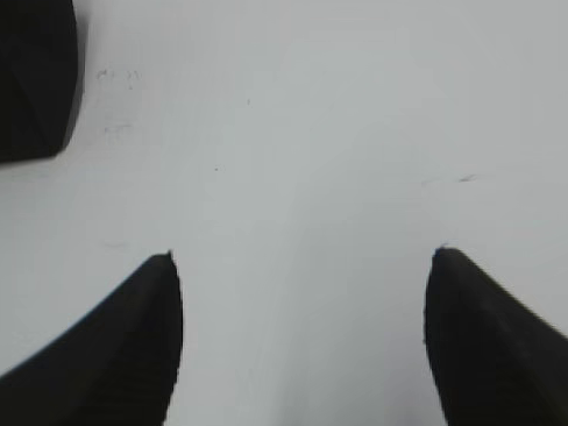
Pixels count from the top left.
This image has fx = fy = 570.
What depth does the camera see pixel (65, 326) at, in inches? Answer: 13.3
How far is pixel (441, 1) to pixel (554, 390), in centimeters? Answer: 44.9
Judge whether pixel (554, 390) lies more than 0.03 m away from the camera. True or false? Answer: True.
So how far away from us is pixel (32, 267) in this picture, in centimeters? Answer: 35.7
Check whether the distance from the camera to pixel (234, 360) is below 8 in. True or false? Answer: False.
